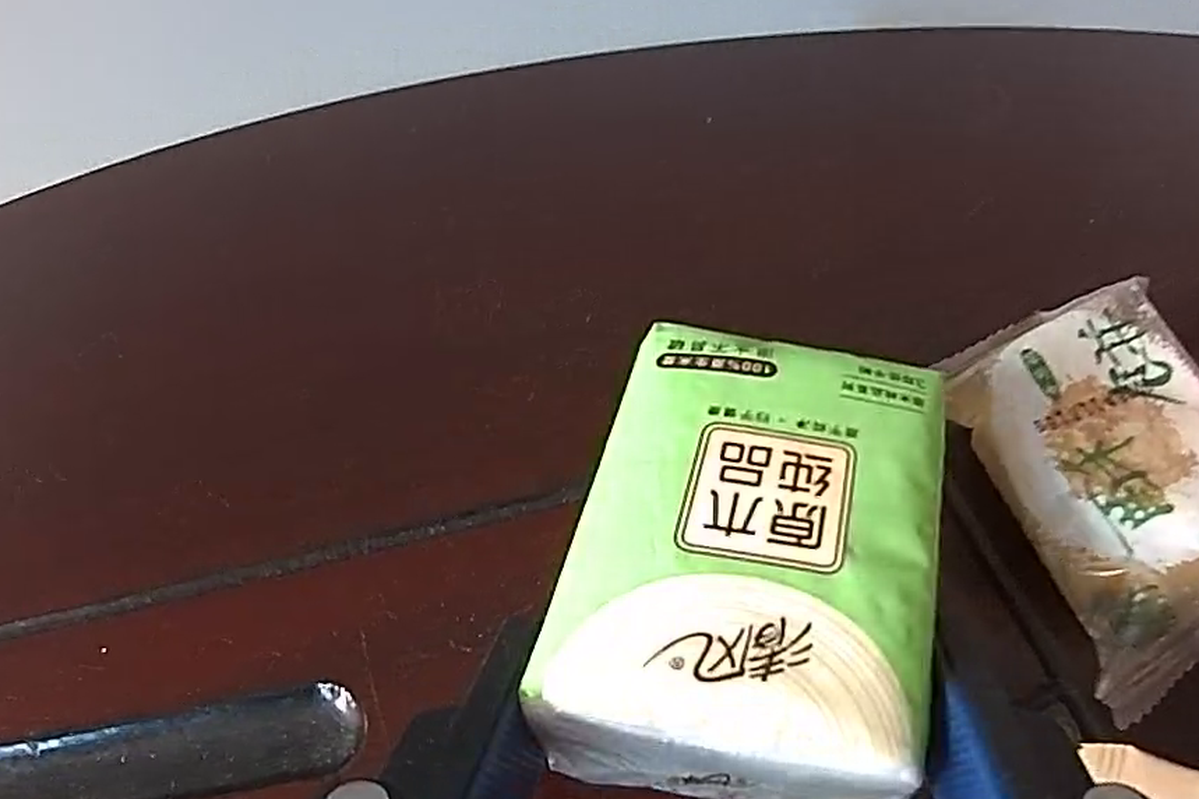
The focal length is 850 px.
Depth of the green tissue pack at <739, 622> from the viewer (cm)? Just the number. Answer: 10.2
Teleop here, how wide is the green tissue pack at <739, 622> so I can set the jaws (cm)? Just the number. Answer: 4.8
